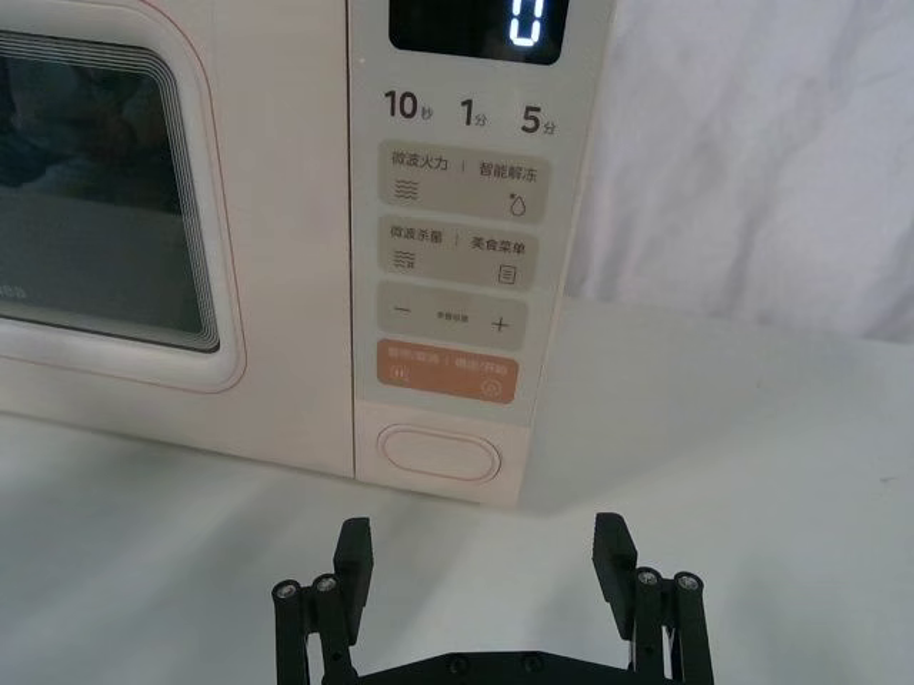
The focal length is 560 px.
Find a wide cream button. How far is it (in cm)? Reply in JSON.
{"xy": [440, 454], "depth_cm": 26.1}
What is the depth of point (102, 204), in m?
0.228
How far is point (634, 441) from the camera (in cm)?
34.8
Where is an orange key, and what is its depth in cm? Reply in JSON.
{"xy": [450, 371], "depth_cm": 23.5}
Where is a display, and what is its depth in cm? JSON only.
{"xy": [479, 26], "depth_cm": 16.7}
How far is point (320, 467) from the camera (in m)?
0.282
